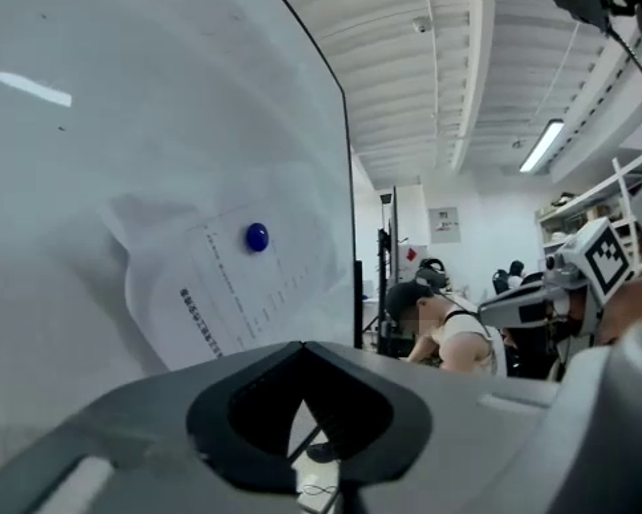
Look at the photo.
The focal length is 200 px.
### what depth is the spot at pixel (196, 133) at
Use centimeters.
Roughly 13.1 cm from the viewpoint.

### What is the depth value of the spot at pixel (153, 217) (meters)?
Around 0.105 m.

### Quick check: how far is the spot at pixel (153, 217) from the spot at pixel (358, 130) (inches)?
roughly 113.1 in

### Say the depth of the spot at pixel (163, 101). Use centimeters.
Somewhere near 9.9 cm.

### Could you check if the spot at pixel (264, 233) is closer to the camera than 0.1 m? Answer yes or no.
No

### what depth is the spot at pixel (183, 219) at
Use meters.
Maybe 0.126 m.

